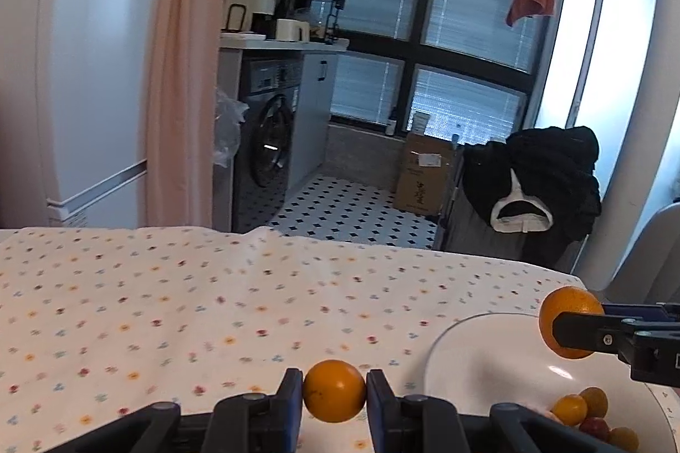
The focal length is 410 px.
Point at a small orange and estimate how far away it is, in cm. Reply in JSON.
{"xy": [334, 391], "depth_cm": 13.6}
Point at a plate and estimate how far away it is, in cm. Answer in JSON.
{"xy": [480, 355], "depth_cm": 29.1}
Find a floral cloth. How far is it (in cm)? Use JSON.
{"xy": [175, 310], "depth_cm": 31.3}
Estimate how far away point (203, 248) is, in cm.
38.4
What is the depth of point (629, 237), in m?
1.032
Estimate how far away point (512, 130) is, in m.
2.454
